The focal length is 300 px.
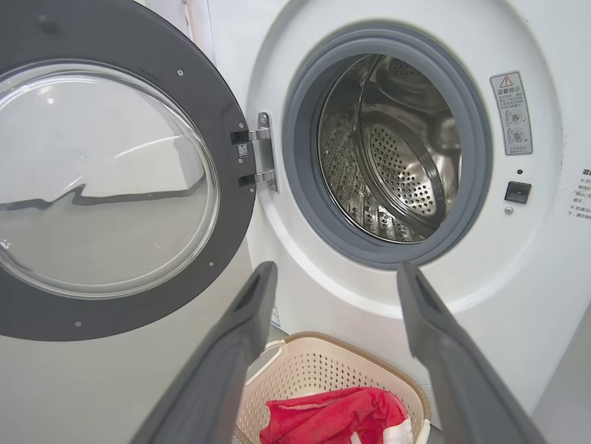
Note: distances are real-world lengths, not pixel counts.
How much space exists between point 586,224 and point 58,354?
1.069 meters

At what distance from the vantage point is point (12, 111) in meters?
0.344

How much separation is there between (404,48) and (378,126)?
415 millimetres

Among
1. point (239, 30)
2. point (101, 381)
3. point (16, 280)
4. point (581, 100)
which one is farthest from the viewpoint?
point (101, 381)

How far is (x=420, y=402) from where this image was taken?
0.439 meters

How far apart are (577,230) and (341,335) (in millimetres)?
429

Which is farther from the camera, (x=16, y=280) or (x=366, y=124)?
(x=366, y=124)

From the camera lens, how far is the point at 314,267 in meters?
0.587

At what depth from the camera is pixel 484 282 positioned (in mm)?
360

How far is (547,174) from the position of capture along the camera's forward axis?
10.81 inches

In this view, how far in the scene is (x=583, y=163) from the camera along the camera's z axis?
241 mm

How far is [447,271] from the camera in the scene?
0.398 metres

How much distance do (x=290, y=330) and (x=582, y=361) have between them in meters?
0.663

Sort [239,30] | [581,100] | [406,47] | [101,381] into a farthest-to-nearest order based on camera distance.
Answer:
[101,381] → [239,30] → [406,47] → [581,100]

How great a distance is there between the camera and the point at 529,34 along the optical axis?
0.794ft

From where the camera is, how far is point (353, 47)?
1.218 feet

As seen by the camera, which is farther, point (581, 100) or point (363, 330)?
point (363, 330)

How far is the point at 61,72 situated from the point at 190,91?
0.145 m

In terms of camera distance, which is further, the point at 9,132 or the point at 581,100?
the point at 9,132

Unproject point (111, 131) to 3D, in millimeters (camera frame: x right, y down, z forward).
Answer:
(-231, -115, 398)

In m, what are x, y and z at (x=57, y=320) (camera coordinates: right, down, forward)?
(-0.327, 0.135, 0.437)

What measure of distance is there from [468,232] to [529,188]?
8.9 cm

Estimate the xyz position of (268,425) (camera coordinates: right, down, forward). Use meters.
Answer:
(-0.044, 0.327, 0.487)
